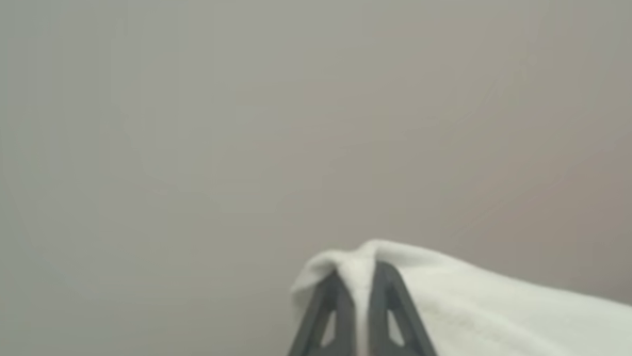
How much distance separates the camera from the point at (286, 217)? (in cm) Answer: 33.7 centimeters
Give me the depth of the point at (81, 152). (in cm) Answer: 29.9 centimeters
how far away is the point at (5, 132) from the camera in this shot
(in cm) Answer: 28.7 centimeters
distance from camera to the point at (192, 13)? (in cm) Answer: 28.5 centimeters
